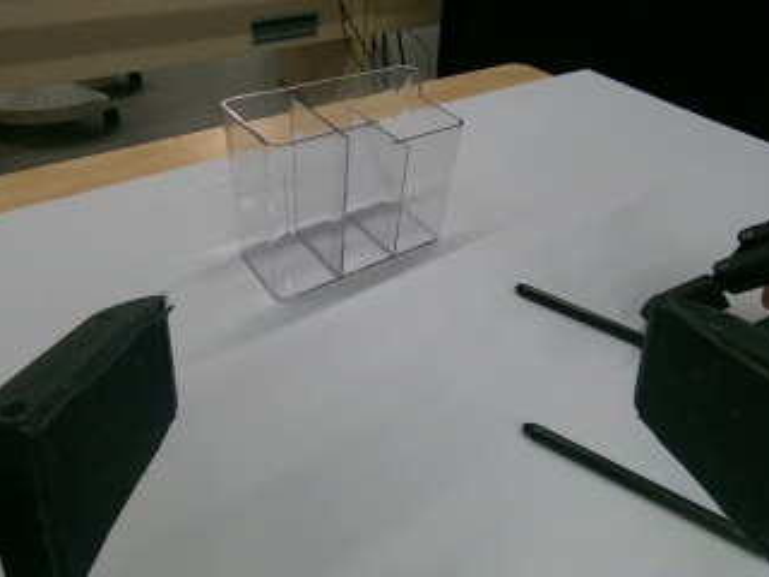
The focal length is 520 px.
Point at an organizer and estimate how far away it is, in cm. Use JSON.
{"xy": [342, 143], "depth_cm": 26.1}
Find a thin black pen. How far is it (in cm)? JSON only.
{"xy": [558, 443], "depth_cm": 24.0}
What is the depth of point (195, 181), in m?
0.404
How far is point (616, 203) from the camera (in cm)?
41.2
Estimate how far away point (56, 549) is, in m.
0.064
